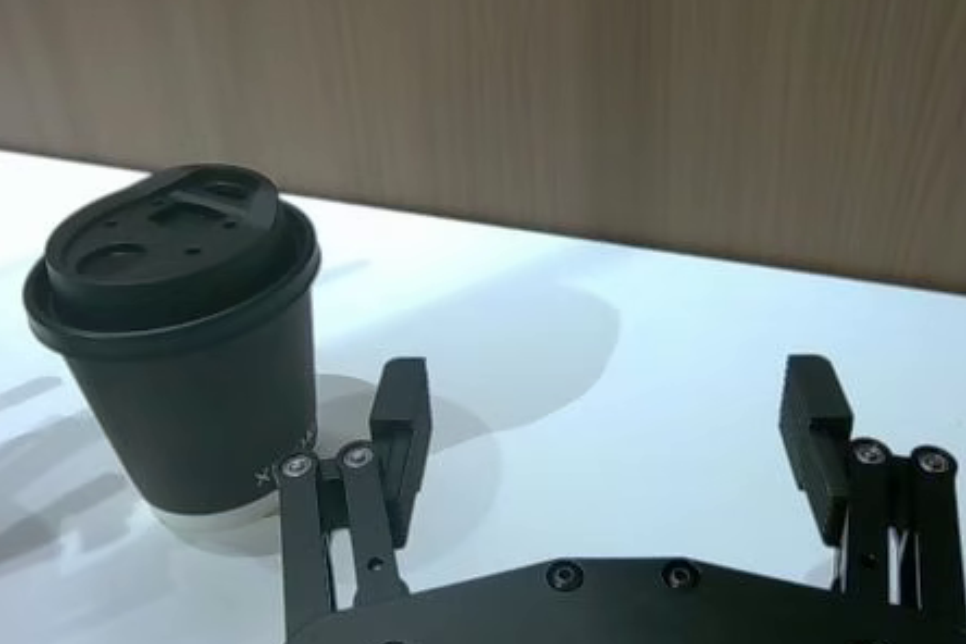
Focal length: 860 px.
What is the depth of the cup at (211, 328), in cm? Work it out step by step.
Real size ≈ 8.2 cm
Endpoints: (93, 407), (321, 256)
Apparent size = sqrt((321 - 93)^2 + (407 - 256)^2) = 273 px
Depth = focal length * real size / apparent size = 860 * 8.2 / 273 = 25.8 cm
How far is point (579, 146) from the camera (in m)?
0.444
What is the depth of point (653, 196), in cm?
44.2
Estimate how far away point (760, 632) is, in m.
0.109
